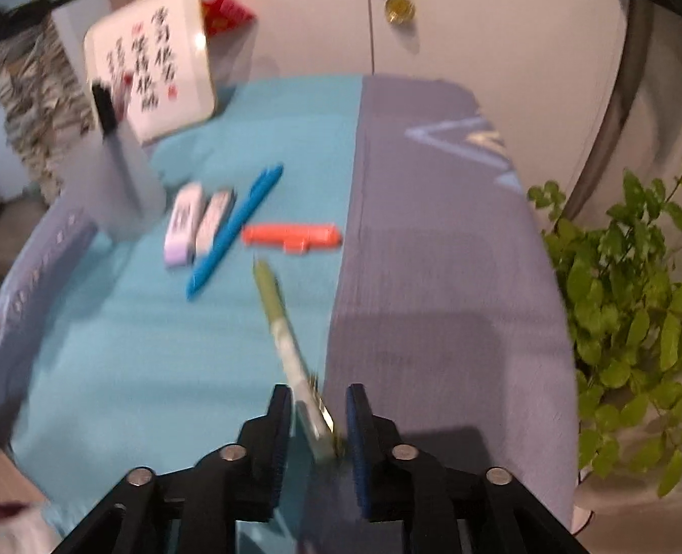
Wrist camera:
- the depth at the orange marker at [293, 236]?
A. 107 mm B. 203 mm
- B. 203 mm
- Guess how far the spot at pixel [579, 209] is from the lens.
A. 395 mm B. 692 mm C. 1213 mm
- B. 692 mm
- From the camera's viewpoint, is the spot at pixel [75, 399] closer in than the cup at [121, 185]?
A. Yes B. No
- A. Yes
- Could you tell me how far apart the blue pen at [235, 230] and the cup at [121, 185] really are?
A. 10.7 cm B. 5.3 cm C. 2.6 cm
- A. 10.7 cm
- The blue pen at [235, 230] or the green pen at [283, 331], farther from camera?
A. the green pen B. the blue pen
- B. the blue pen
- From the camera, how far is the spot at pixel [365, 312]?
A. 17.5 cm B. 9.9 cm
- A. 17.5 cm
